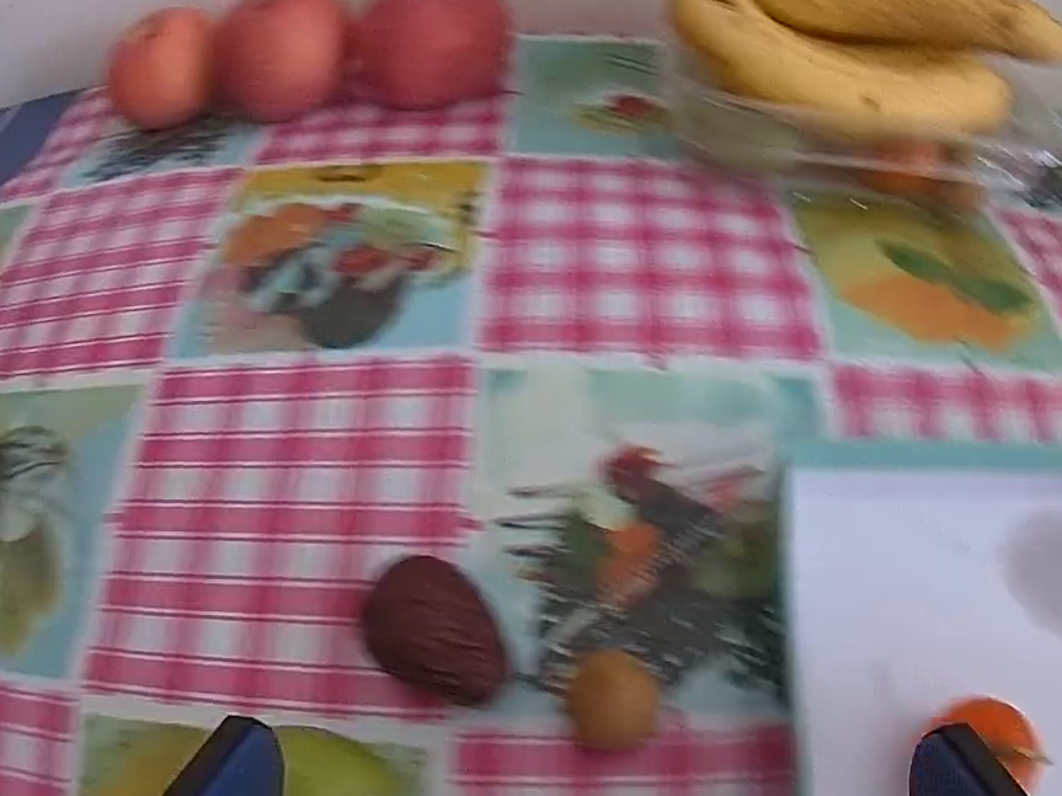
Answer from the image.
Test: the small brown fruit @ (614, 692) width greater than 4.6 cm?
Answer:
No
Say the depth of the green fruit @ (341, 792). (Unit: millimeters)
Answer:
159 mm
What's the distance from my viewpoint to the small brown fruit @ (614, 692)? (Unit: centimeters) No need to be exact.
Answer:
18 cm
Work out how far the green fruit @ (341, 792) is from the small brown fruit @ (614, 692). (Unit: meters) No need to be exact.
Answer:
0.07 m
